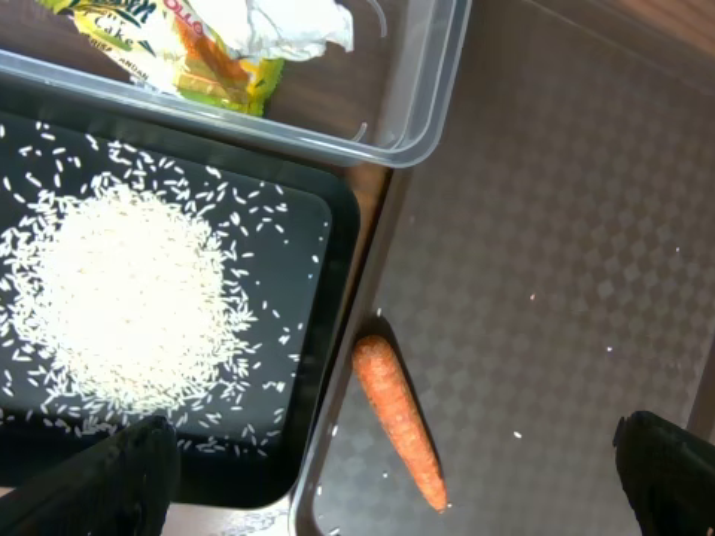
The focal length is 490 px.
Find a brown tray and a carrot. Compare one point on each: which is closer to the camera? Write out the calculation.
Brown tray: at (586, 224), depth ≈ 34.1 cm
Carrot: at (405, 429), depth ≈ 30.0 cm
Compare the depths: 30.0 < 34.1
Closer: carrot
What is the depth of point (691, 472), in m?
0.070
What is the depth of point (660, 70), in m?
0.347
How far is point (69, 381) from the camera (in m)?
0.268
